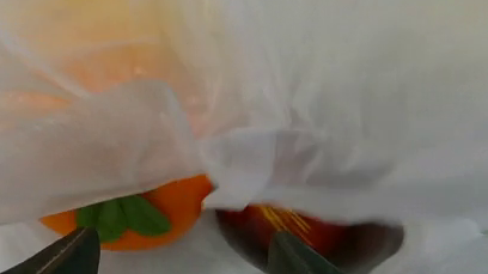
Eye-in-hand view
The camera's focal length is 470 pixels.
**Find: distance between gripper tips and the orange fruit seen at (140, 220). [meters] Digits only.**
0.047

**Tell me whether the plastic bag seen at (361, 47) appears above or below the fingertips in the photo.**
Above.

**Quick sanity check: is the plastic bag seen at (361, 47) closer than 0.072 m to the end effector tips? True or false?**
False.

